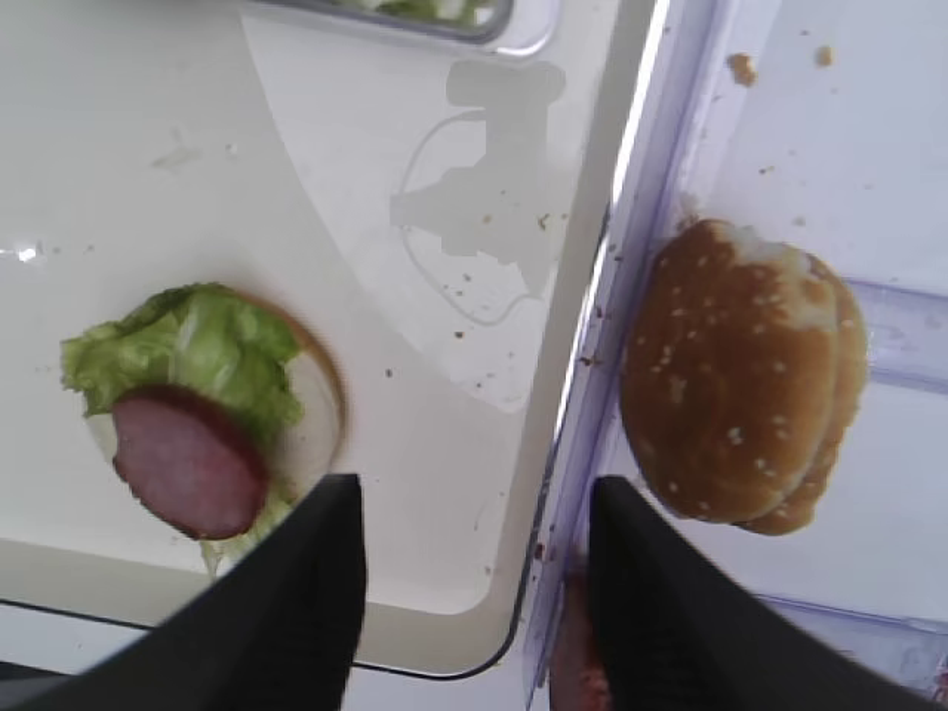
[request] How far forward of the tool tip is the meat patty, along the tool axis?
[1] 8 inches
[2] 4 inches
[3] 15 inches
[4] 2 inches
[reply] 2
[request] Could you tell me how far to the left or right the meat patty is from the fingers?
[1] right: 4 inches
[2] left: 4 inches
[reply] 2
